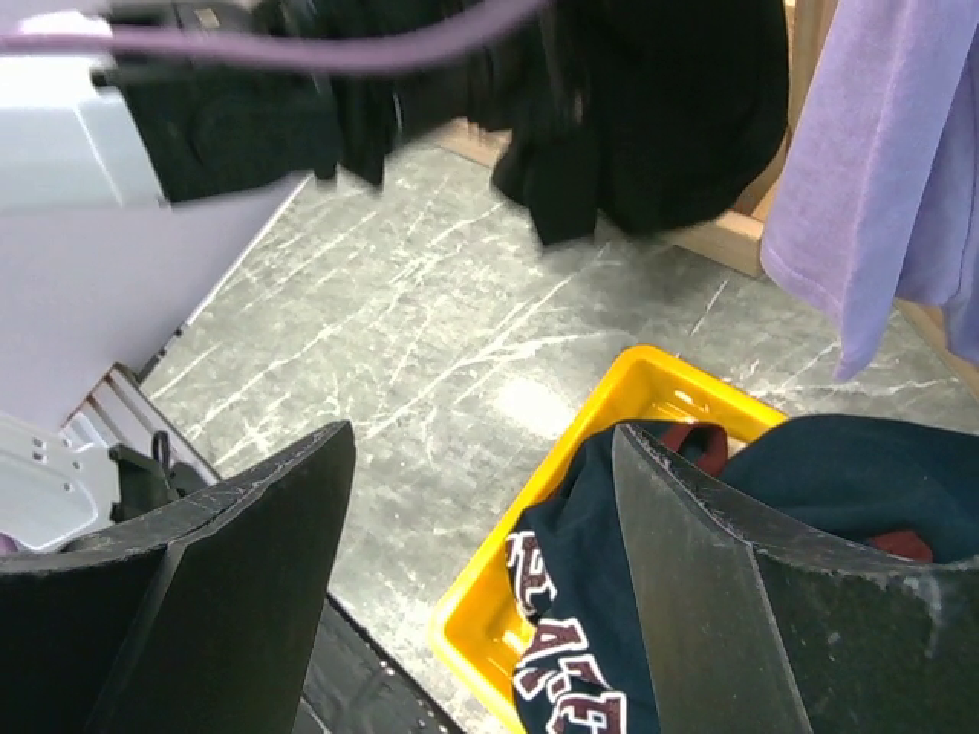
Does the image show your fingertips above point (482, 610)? yes
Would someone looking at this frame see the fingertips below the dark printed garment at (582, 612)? no
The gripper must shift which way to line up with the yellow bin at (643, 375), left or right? right
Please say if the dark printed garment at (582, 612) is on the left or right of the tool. right
